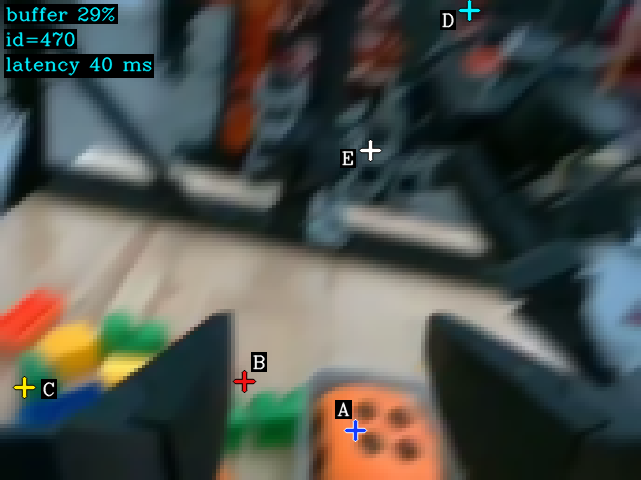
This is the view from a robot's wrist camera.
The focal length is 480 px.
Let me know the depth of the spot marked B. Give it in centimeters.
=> about 44.5 centimeters
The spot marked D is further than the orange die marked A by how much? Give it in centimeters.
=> about 177.3 centimeters
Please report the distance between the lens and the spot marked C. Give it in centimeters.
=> about 33.9 centimeters
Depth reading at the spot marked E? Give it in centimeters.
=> about 239.9 centimeters
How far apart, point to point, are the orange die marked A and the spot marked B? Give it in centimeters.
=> about 16.2 centimeters
